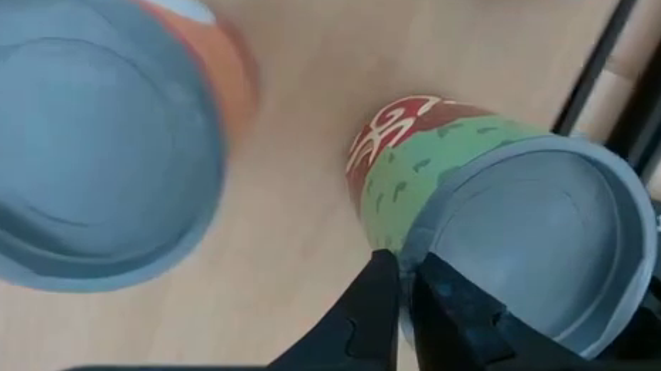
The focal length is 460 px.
The depth of the point at (292, 188) is 7.6 in.
The straight-line distance between the point at (370, 185) and the point at (256, 218) is 2.9 in.
In camera coordinates, the point at (238, 168) has a depth of 7.5 in.
Of the point at (256, 218) and the point at (438, 199), the one in front from the camera's view is the point at (438, 199).
The point at (370, 185) lies at roughly 5.5 in from the camera.
